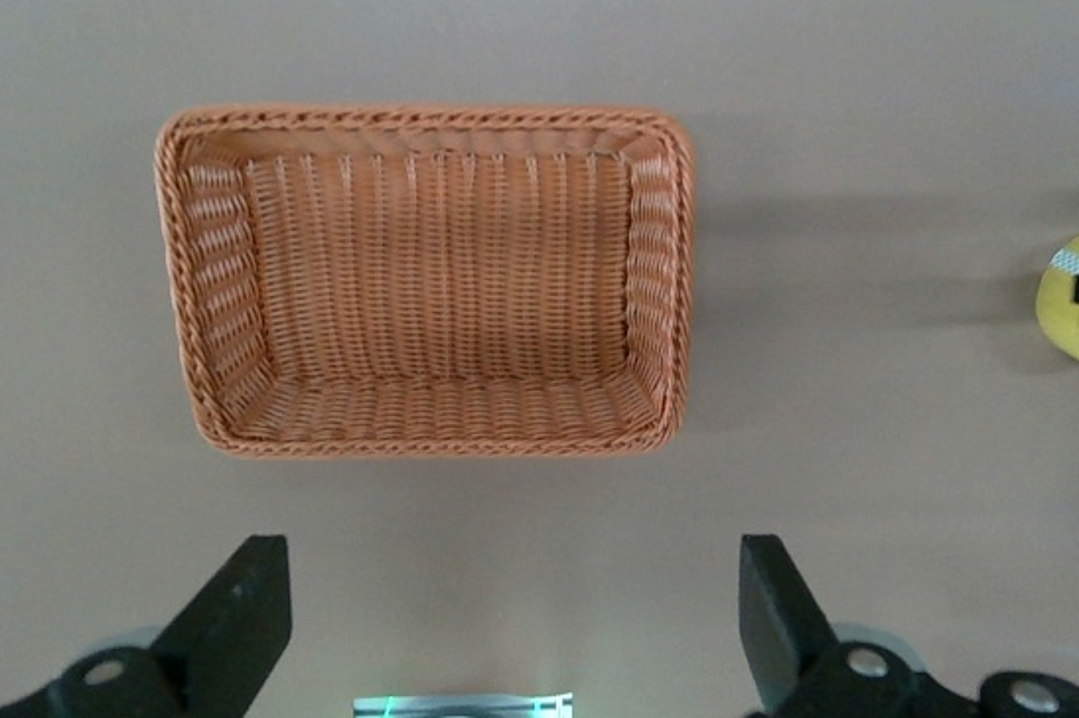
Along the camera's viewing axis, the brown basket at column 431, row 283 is 22.1 in out.
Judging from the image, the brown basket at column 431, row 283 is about 13.3 in long.
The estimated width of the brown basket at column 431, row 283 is 9.2 in.
